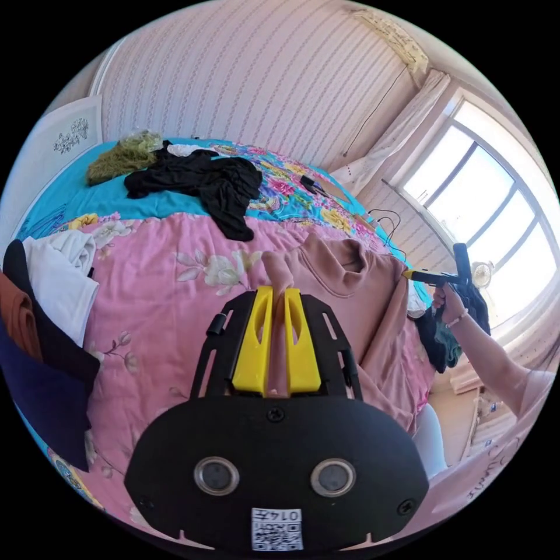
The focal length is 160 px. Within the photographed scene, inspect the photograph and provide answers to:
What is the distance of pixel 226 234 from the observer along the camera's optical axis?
41.1cm

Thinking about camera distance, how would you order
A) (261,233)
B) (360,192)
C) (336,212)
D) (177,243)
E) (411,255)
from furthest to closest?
(360,192), (411,255), (336,212), (261,233), (177,243)

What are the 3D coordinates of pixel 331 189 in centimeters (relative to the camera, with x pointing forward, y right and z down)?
(112.1, 38.1, -75.3)

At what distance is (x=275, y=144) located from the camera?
1145mm

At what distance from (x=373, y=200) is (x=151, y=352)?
2172 millimetres

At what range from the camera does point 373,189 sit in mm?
1554

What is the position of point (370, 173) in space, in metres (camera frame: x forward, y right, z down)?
(1.427, 0.984, -1.256)

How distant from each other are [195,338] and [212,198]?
1.407ft

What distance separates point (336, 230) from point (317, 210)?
14.6cm

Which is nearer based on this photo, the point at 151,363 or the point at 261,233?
the point at 151,363

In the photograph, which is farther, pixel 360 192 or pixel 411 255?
pixel 360 192

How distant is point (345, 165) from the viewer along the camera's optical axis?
1.384 m

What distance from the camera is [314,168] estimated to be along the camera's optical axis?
52.47 inches

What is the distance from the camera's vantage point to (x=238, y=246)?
1.320 ft

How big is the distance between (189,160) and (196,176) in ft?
0.528

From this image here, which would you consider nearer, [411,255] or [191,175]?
[191,175]

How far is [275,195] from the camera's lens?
0.677 metres

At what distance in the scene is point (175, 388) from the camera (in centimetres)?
19.2

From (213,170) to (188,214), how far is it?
0.306m

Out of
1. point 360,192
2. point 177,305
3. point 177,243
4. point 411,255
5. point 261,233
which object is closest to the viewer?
point 177,305

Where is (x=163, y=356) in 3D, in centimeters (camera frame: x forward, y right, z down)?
(20.9, -19.2, 11.4)

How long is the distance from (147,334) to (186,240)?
226 mm

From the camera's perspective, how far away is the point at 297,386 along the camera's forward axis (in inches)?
2.37
